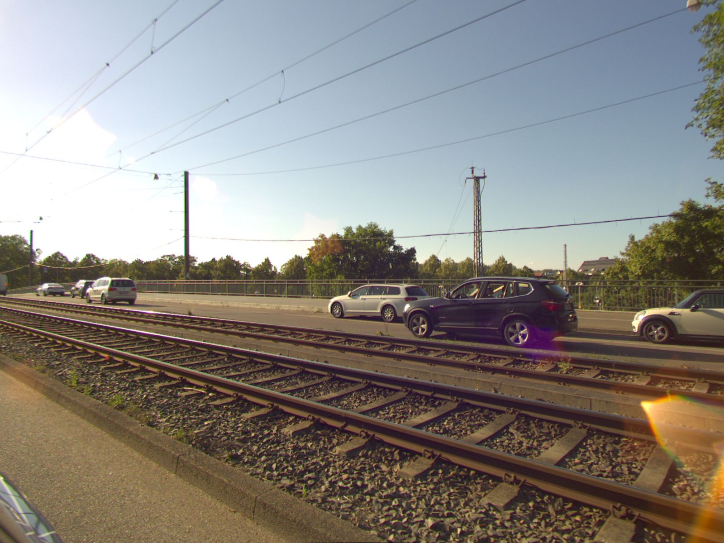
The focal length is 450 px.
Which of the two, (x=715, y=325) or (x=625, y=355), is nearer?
(x=625, y=355)

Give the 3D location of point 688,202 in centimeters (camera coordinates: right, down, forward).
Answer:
(1263, -262, 1725)

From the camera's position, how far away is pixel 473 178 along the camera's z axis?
1601 inches

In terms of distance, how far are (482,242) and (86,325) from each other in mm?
33137

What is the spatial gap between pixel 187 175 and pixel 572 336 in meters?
40.8

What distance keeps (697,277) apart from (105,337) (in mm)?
21052

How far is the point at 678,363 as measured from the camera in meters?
8.47

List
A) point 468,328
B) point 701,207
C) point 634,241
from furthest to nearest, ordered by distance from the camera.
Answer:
point 634,241 > point 701,207 > point 468,328

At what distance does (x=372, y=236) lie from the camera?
34.9 metres

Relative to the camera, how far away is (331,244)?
33.6 m

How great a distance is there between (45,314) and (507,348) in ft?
59.3

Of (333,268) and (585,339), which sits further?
(333,268)

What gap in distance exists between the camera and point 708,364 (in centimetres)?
818

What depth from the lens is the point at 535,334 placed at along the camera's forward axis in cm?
1023

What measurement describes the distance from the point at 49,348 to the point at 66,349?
0.55 m

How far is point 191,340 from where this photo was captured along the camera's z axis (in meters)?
10.1

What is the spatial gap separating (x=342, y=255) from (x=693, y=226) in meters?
21.5

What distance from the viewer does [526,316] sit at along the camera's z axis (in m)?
10.4

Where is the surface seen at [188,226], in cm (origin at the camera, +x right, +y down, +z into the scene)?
(-1648, -416, 4320)

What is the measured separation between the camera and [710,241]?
17.7 meters

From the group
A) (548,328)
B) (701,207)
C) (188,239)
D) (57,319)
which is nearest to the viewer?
(548,328)

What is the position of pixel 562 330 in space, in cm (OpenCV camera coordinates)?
(437, 124, 980)

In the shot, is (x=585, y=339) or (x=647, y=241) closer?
(x=585, y=339)
